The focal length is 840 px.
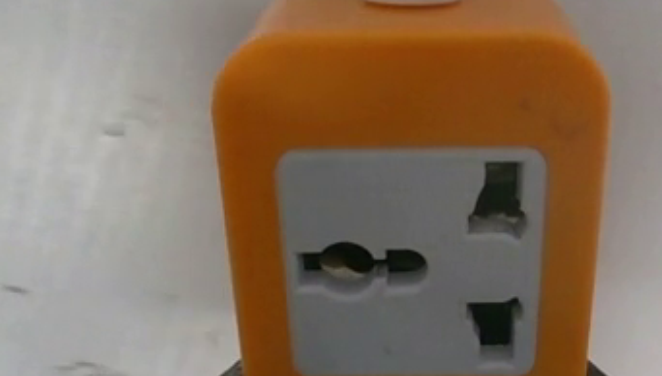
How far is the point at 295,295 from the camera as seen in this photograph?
108 millimetres

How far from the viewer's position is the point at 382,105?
9.8cm

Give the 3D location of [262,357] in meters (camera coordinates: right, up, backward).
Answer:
(-0.009, -0.023, -0.112)

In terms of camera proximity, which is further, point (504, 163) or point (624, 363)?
point (624, 363)

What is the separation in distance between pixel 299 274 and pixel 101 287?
2.54 inches

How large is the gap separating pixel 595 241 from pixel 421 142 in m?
0.026

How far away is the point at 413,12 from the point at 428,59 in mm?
13

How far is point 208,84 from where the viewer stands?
0.144 m

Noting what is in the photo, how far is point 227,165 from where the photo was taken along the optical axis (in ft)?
0.337

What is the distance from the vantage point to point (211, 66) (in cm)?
14.3

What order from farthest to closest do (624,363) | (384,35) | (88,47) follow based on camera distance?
(624,363), (88,47), (384,35)

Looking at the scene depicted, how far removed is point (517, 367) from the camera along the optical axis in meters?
0.109

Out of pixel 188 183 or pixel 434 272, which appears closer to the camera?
pixel 434 272

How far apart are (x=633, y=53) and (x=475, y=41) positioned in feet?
0.193

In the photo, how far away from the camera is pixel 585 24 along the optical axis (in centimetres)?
13.9

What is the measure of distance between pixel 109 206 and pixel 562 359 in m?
0.085

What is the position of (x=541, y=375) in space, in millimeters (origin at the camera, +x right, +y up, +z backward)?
(29, -25, -109)

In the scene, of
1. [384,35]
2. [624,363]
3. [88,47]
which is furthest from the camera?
[624,363]

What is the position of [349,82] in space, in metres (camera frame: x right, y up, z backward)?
(0.002, 0.012, -0.097)

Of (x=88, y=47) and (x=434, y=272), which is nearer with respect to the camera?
(x=434, y=272)

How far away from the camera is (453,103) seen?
0.097 m

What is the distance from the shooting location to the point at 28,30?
5.57 inches
